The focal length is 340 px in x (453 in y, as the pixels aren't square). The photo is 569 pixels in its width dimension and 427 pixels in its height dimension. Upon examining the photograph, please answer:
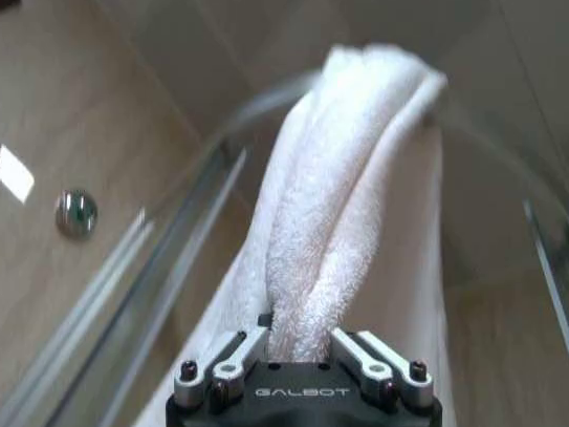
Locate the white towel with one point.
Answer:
[338,207]

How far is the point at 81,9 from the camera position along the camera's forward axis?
1.018m

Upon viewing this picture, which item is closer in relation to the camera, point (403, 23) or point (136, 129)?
point (403, 23)

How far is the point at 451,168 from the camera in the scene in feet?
3.245

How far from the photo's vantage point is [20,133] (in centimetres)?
79.7

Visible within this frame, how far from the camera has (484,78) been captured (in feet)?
2.908

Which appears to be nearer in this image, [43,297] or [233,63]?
[43,297]

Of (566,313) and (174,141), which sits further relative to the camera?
(174,141)

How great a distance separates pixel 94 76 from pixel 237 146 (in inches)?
22.51

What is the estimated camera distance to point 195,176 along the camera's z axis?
78.7 cm

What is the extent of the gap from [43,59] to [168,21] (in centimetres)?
35.0

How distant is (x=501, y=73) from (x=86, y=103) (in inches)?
43.84

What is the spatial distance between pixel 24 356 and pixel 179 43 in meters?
0.755

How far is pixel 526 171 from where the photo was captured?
56.6 centimetres

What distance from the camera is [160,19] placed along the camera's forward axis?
103.7 centimetres

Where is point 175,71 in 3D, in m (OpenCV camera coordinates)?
(-0.358, -0.350, 1.109)

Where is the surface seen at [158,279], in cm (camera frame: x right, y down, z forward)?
(-18.4, 7.2, 49.4)

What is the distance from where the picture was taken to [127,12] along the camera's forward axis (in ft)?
3.459
